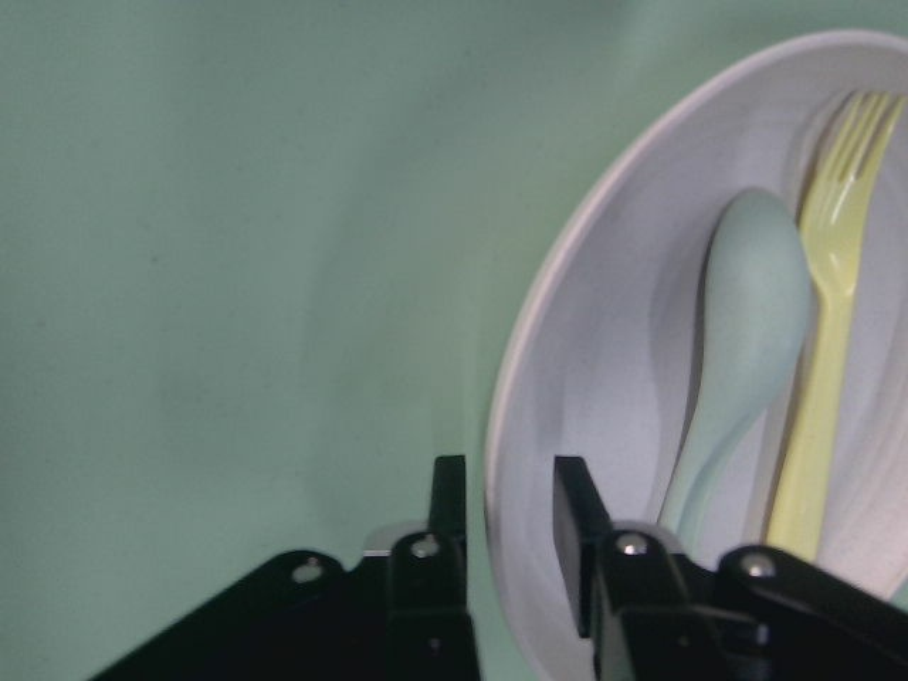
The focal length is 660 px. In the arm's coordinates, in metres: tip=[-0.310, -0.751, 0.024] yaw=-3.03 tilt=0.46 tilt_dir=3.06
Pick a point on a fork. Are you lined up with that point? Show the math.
Fork: pixel (833, 212)
Going straight down, the gripper lands at: (498, 485)
Gap right in the image ≈ 0.112 m
Gap up in the image ≈ 0.060 m
Image right, in the arm's axes = (cos(yaw), sin(yaw)) = (cos(-3.03), sin(-3.03)) = (-0.994, -0.111)
Image up, in the arm's axes = (-sin(yaw), cos(yaw)) = (0.111, -0.994)
Move = gap right × image right + gap up × image up = 0.112 × (-0.994, -0.111) + 0.060 × (0.111, -0.994) = (-0.105, -0.072) m
Target = tip + move = (-0.310, -0.751) + (-0.105, -0.072) = (-0.415, -0.823) m
Distance to move = √((-0.105)² + (-0.072)²) = 0.127 m
Lined up (within 0.02 m)? 0.127 ≥ 0.02, so no
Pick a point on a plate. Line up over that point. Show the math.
Plate: pixel (593, 379)
Going straight down, the gripper lands at: (498, 485)
Gap right in the image ≈ 0.033 m
Gap up in the image ≈ 0.019 m
Image right, in the arm's axes = (cos(yaw), sin(yaw)) = (cos(-3.03), sin(-3.03)) = (-0.994, -0.111)
Image up, in the arm's axes = (-sin(yaw), cos(yaw)) = (0.111, -0.994)
Move = gap right × image right + gap up × image up = 0.033 × (-0.994, -0.111) + 0.019 × (0.111, -0.994) = (-0.031, -0.023) m
Target = tip + move = (-0.310, -0.751) + (-0.031, -0.023) = (-0.341, -0.774) m
Distance to move = √((-0.031)² + (-0.023)²) = 0.039 m
Lined up to begin with (within 0.02 m)? 0.039 ≥ 0.02, so no
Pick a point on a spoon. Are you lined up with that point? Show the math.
Spoon: pixel (758, 277)
Going straight down, the gripper lands at: (498, 485)
Gap right in the image ≈ 0.079 m
Gap up in the image ≈ 0.046 m
Image right, in the arm's axes = (cos(yaw), sin(yaw)) = (cos(-3.03), sin(-3.03)) = (-0.994, -0.111)
Image up, in the arm's axes = (-sin(yaw), cos(yaw)) = (0.111, -0.994)
Move = gap right × image right + gap up × image up = 0.079 × (-0.994, -0.111) + 0.046 × (0.111, -0.994) = (-0.073, -0.054) m
Target = tip + move = (-0.310, -0.751) + (-0.073, -0.054) = (-0.383, -0.805) m
Distance to move = √((-0.073)² + (-0.054)²) = 0.091 m
Lined up (within 0.02 m)? 0.091 ≥ 0.02, so no
